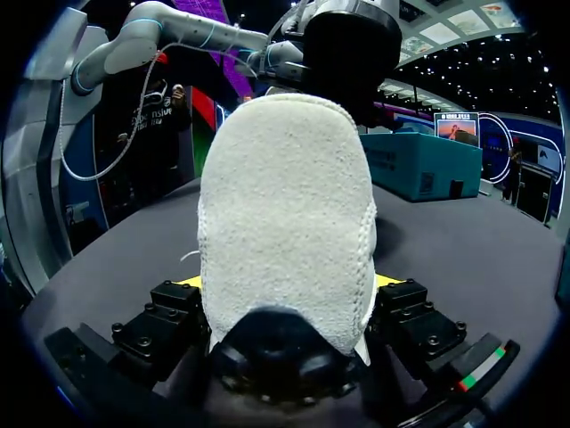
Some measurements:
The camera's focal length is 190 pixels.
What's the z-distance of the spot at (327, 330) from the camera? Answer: Approximately 5.0 centimeters
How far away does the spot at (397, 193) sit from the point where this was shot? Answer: Approximately 38.5 centimeters
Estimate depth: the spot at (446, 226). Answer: Approximately 22.1 centimeters
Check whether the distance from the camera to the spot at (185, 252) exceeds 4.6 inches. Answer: Yes
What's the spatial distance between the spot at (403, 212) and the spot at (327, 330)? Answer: Approximately 30.3 centimeters
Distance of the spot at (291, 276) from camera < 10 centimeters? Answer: Yes
